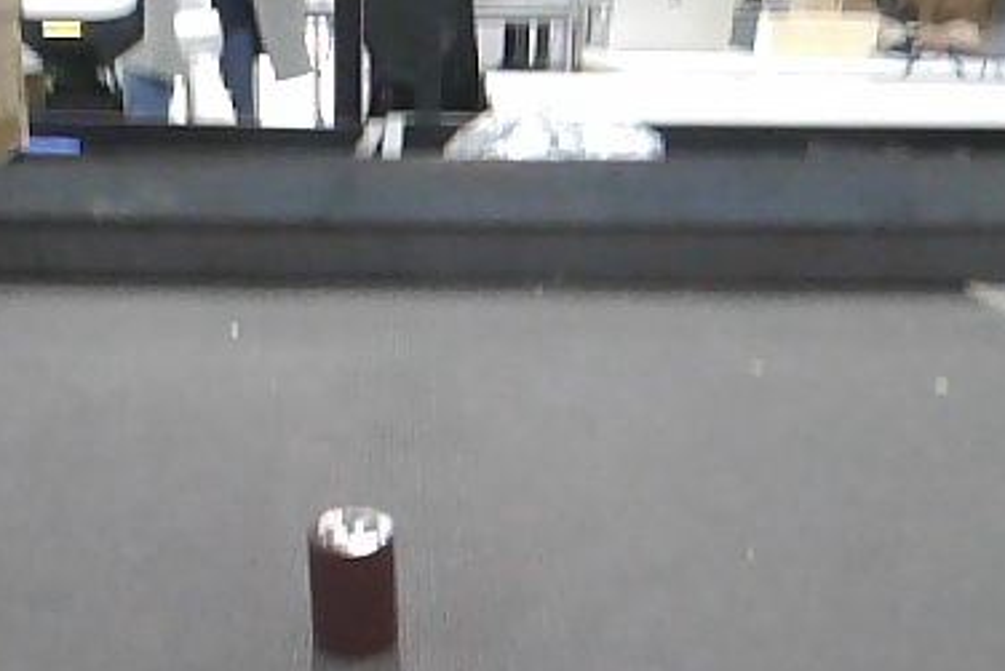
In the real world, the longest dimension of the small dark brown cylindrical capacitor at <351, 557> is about 2.0 inches.
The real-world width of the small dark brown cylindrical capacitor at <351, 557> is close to 1.1 inches.
